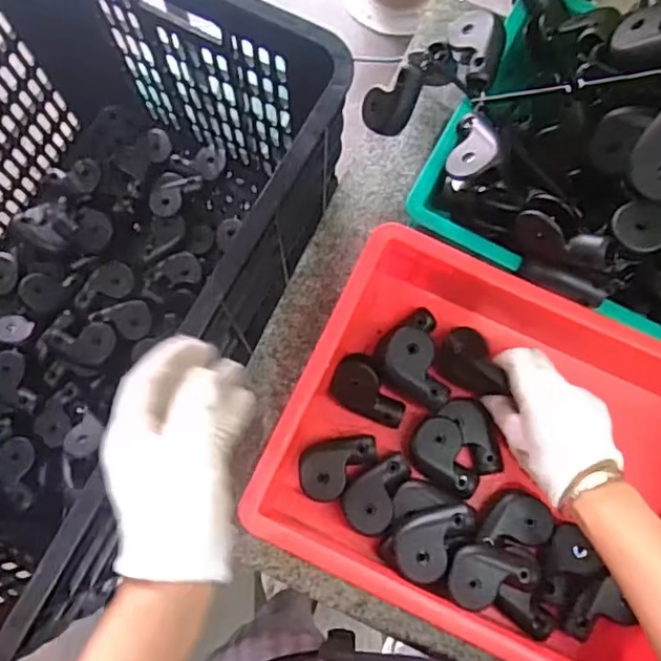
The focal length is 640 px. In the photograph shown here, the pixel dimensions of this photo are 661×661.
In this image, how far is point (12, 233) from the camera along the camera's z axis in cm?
71.4

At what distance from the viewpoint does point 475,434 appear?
538mm

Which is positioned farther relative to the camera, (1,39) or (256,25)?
(1,39)

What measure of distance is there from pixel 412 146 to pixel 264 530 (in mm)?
385

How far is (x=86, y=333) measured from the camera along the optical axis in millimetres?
659

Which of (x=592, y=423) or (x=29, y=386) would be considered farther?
(x=29, y=386)

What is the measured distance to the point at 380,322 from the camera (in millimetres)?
573

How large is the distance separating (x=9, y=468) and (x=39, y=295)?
181mm

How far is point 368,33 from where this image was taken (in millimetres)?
1480

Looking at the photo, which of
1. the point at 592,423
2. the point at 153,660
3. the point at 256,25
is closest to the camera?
the point at 153,660

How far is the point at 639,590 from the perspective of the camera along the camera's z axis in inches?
15.81

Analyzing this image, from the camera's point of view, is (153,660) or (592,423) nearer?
(153,660)

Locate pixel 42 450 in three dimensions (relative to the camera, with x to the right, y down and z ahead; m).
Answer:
(-0.288, 0.120, 0.636)

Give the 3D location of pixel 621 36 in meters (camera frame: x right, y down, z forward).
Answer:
(0.218, -0.221, 0.477)

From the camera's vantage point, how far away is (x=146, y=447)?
34.3cm

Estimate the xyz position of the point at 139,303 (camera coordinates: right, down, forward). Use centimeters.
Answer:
(-20.7, -2.9, 68.6)

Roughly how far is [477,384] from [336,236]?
189 mm

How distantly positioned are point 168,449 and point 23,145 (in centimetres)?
51.6

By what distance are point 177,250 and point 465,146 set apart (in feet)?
1.185

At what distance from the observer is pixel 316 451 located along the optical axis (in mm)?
537

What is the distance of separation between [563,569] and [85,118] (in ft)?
2.345

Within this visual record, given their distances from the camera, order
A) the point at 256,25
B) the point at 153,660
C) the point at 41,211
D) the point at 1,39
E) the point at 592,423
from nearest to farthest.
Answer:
1. the point at 153,660
2. the point at 592,423
3. the point at 256,25
4. the point at 1,39
5. the point at 41,211

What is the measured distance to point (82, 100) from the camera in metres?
0.756
